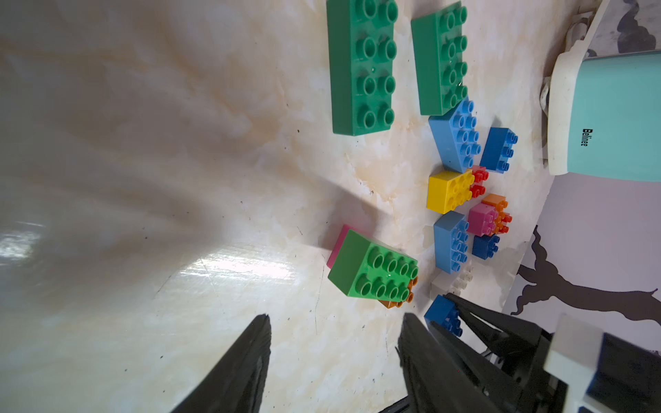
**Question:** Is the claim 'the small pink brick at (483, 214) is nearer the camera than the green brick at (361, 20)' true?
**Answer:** no

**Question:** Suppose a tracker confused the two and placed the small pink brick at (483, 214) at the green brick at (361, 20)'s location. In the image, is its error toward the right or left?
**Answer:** left

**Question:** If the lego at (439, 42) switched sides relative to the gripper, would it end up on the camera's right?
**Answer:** no

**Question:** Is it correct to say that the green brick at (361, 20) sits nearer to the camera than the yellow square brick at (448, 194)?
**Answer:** yes

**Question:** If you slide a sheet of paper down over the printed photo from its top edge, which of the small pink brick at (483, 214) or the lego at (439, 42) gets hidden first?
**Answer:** the lego

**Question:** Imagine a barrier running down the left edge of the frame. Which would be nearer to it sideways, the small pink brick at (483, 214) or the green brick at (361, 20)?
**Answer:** the green brick

